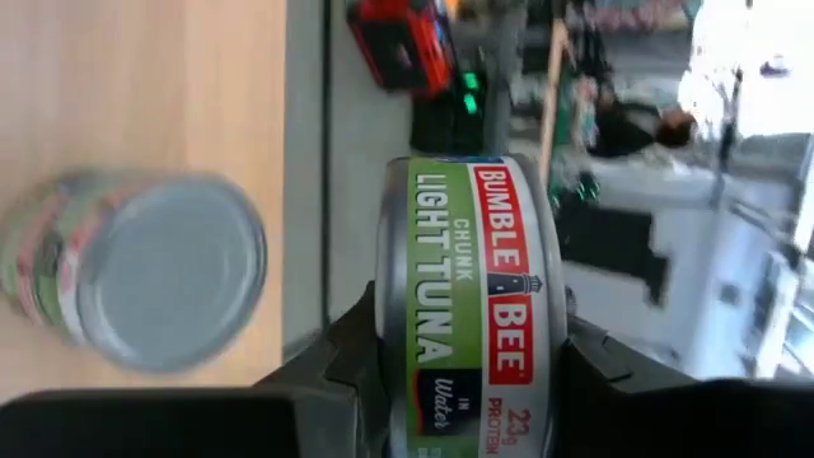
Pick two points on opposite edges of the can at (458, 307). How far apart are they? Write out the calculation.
True size ≈ 3.7 cm
Edges: (377, 307), (565, 307)
Size in the image = 565 - 377 = 188 px
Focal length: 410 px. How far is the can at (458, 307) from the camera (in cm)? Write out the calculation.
Distance = focal length × true size / size in the image = 410 × 3.7 / 188 = 8.1 cm
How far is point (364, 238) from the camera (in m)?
2.342
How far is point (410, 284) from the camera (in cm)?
8.1
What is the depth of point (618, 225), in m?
3.014
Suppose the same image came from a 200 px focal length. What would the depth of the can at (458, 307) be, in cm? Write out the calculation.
Distance = focal length × true size / size in the image = 200 × 3.7 / 188 = 3.9 cm
